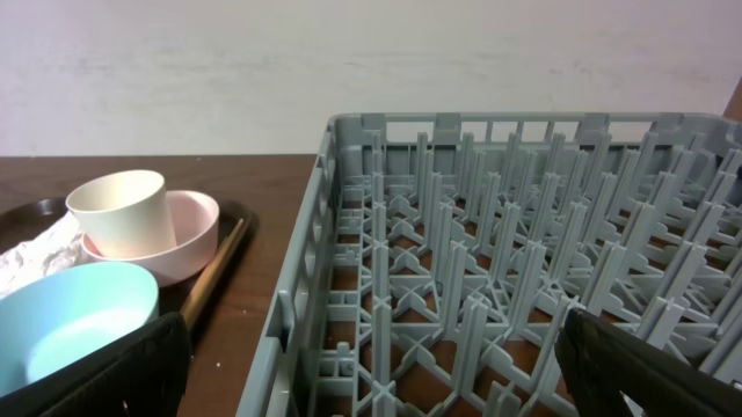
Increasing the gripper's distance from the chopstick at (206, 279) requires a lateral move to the right.
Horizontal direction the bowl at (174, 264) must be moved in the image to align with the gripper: right.
